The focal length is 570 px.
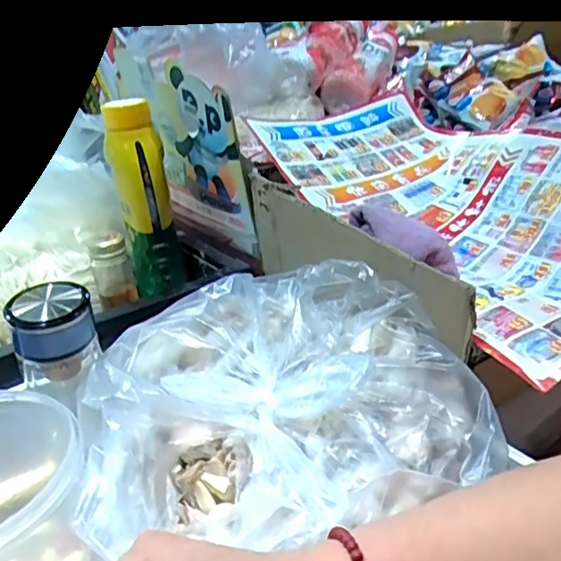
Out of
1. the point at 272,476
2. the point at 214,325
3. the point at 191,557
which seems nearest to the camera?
the point at 191,557

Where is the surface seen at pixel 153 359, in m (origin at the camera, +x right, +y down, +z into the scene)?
(-0.105, 0.065, 0.467)

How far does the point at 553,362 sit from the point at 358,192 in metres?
0.264

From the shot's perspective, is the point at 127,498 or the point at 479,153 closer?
the point at 127,498

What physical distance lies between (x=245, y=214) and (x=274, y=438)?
327 millimetres

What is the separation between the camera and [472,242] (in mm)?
564

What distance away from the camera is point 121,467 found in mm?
377

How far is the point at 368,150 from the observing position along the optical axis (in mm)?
659

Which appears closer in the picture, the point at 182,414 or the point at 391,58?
the point at 182,414

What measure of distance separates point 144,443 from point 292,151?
0.336 m

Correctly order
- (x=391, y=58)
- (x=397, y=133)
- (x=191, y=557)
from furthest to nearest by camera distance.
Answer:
(x=391, y=58) → (x=397, y=133) → (x=191, y=557)

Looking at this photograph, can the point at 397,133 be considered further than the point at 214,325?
Yes

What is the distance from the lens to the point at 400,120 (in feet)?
2.327

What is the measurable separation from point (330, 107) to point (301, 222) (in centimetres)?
29.9

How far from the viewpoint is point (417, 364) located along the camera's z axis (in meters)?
0.402

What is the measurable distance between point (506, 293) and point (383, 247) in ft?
0.387

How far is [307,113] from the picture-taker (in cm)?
69.2

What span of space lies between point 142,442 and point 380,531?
194 millimetres

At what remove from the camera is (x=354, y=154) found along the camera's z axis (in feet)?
2.114

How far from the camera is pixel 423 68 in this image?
746 mm

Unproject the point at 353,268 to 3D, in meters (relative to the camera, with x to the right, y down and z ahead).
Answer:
(0.060, -0.010, 0.466)

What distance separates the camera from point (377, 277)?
0.458m

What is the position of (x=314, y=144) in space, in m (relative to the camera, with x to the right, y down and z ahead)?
(0.038, -0.150, 0.623)
